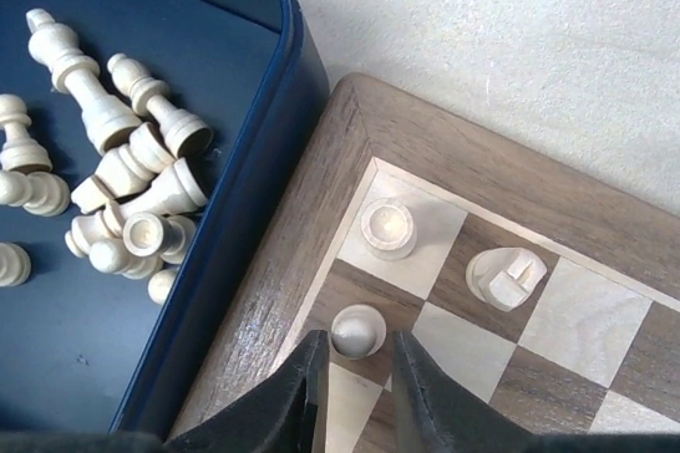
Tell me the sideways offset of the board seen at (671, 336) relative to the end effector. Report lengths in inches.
Right by 3.7 inches
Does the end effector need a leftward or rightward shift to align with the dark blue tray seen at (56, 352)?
Left
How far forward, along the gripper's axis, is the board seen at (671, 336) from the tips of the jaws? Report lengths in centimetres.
0.7 centimetres
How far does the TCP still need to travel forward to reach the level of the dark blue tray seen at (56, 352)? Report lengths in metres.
0.023 metres
